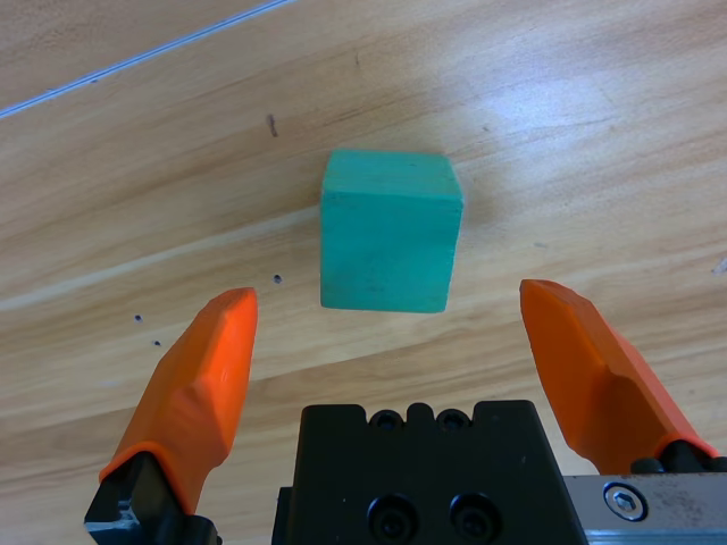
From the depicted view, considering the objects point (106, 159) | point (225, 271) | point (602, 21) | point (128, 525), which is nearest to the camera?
point (128, 525)

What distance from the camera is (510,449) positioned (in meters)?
0.070

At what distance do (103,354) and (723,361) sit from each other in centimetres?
29.5

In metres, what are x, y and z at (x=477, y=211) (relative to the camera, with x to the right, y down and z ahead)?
(0.044, -0.024, 0.170)

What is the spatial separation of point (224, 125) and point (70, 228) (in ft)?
0.264

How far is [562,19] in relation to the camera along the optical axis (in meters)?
0.135

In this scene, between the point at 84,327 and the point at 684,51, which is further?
the point at 84,327

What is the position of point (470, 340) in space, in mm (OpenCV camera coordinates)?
(50, 29, 204)

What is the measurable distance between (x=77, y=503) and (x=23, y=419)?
8.2cm

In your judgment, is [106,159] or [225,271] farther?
[225,271]

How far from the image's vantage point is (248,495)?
0.278 meters

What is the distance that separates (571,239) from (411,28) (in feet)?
0.324

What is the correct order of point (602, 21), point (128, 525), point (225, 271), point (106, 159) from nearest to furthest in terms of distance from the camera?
point (128, 525) < point (602, 21) < point (106, 159) < point (225, 271)

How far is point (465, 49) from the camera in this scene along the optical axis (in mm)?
140

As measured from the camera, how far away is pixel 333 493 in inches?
2.51

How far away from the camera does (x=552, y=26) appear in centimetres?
13.6

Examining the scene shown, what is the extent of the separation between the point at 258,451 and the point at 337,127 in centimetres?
18.8

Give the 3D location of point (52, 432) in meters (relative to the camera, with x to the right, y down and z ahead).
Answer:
(-0.174, 0.088, 0.249)

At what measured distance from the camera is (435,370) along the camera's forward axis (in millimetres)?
216

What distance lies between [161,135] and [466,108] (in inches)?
4.19

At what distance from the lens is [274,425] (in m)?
0.240

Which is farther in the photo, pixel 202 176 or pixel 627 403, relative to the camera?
pixel 202 176

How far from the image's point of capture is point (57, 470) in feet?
0.883
